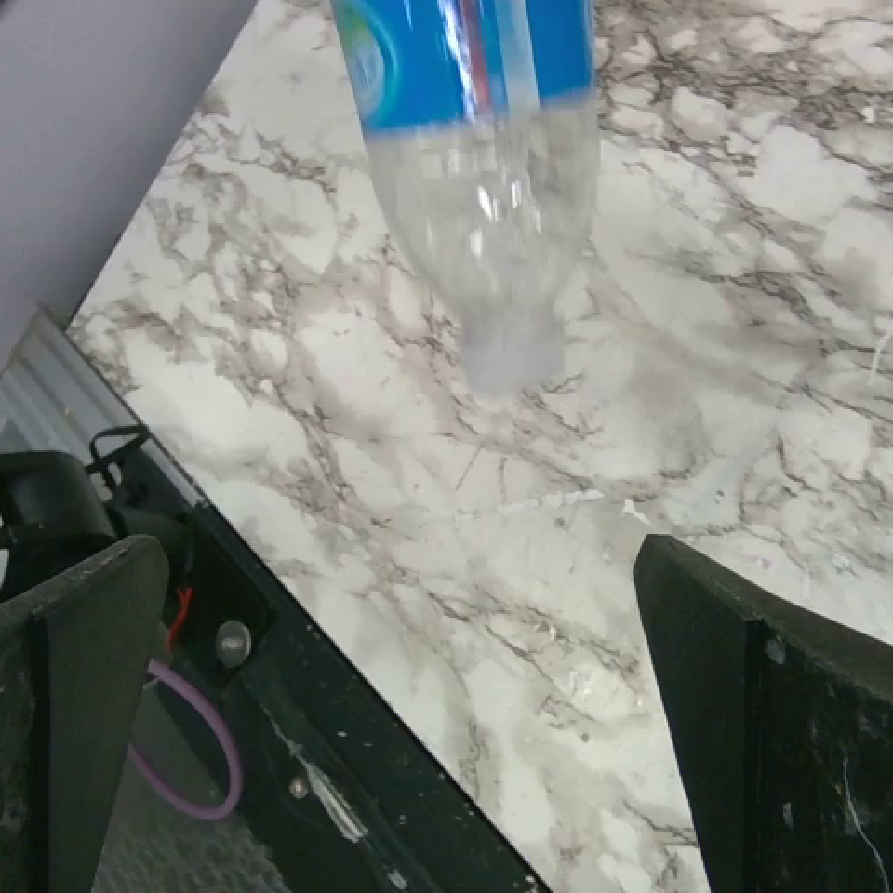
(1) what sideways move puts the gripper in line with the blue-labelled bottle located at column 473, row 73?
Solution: Right 1.7 cm
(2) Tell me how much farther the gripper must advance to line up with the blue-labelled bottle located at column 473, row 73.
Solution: About 10.2 cm
